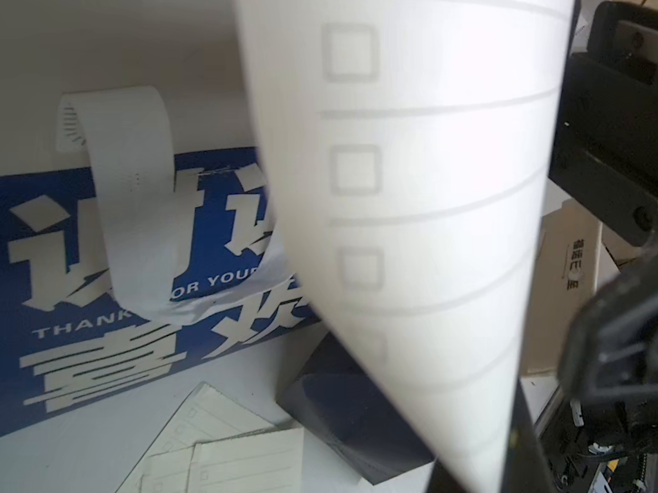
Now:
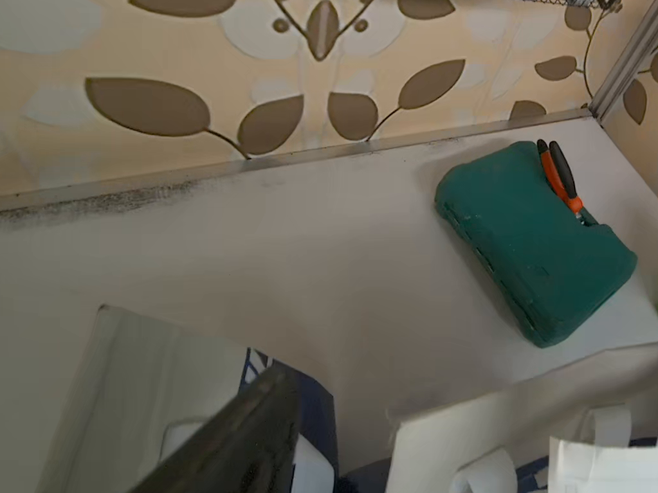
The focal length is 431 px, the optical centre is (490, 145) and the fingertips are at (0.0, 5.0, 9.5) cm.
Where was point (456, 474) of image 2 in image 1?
[64, 100]
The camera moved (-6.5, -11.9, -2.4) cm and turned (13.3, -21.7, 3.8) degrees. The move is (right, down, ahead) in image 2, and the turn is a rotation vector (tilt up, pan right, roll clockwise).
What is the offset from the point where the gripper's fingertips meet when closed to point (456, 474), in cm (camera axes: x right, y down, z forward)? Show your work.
Same point in image 1: (64, 100)
Lens distortion: small, but non-square pixels can throw off triangulation
Depth ≈ 21.6 cm
Right of the camera ≈ -1.7 cm
Down from the camera ≈ 15.5 cm
From the fingertips = (right, down, depth) − fingertips = (-1.7, 15.5, 21.6) − (0.0, 5.0, 9.5) = (-1.7, 10.5, 12.1) cm
Between the fingers? no
